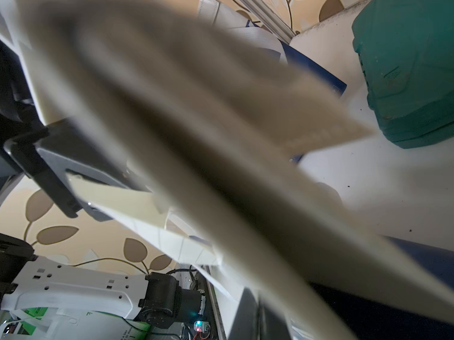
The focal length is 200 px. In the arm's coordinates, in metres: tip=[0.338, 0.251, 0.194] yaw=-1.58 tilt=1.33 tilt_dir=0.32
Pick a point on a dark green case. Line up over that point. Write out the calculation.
Dark green case: at (448, 50)
Spot straight below the gripper: (419, 319)
Error right in the image ≈ 0.133 m
Error up in the image ≈ 0.182 m
Image right, in the arm's axes = (cos(yaw), sin(yaw)) = (cos(-1.58), sin(-1.58)) = (-0.009, -1.000)
Image up, in the arm's axes = (-sin(yaw), cos(yaw)) = (1.000, -0.009)
Move = error right * image right + error up * image up = 0.133 * (-0.009, -1.000) + 0.182 * (1.000, -0.009) = (0.181, -0.135) m
Target = tip + move = (0.338, 0.251) + (0.181, -0.135) = (0.519, 0.116) m
Length of the move = sqrt(0.181^2 + (-0.135)^2) = 0.226 m
Lined up before the move (within 0.02 m)? 0.226 >= 0.02, so no
